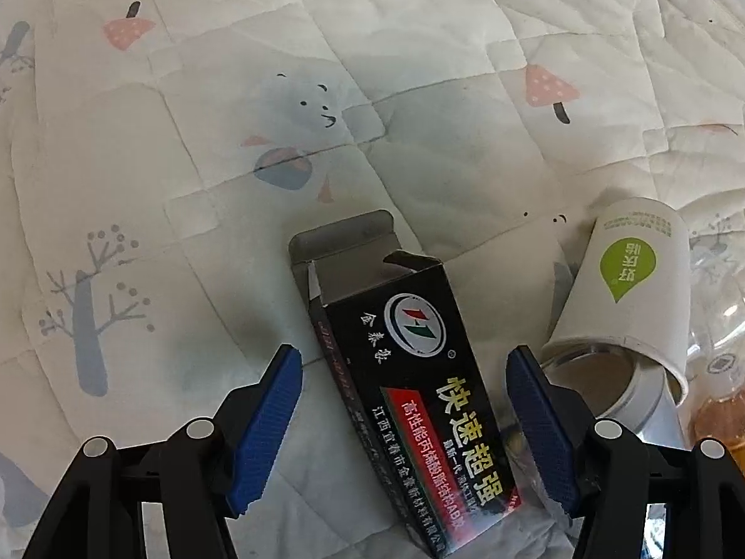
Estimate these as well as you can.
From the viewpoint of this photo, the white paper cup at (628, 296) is 12.2 centimetres away.
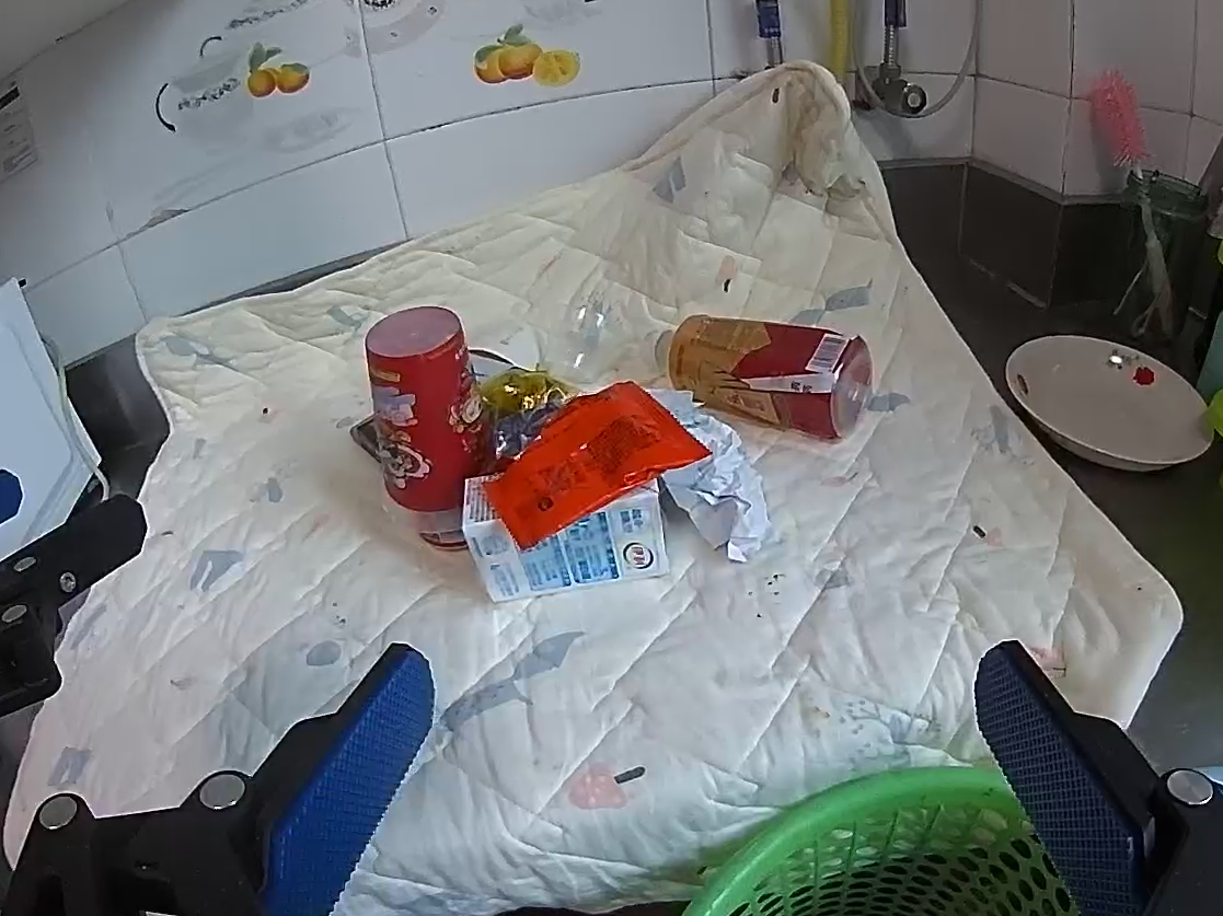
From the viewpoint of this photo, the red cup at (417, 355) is 32.8 centimetres away.
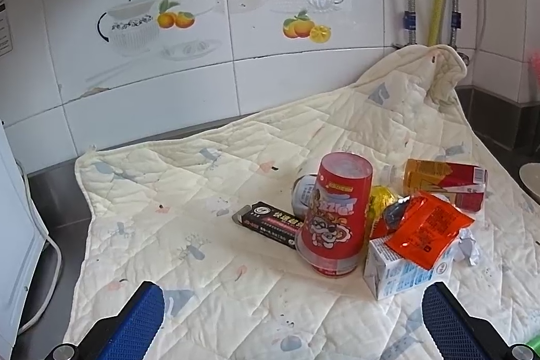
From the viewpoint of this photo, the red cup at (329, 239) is 35.1 centimetres away.
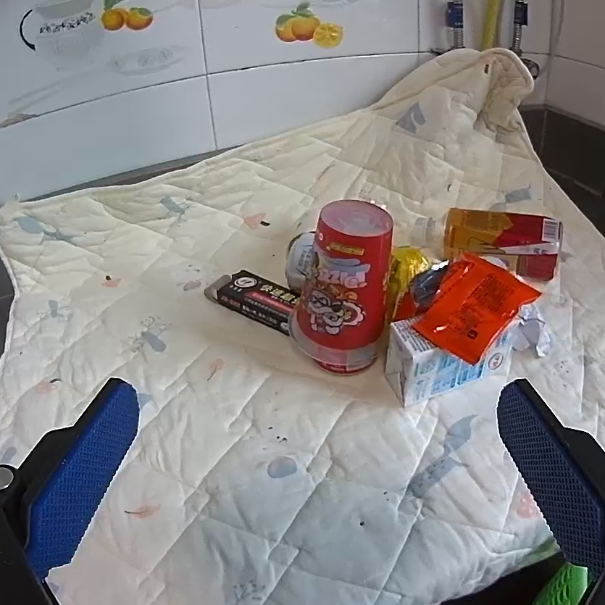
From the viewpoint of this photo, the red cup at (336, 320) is 34.9 centimetres away.
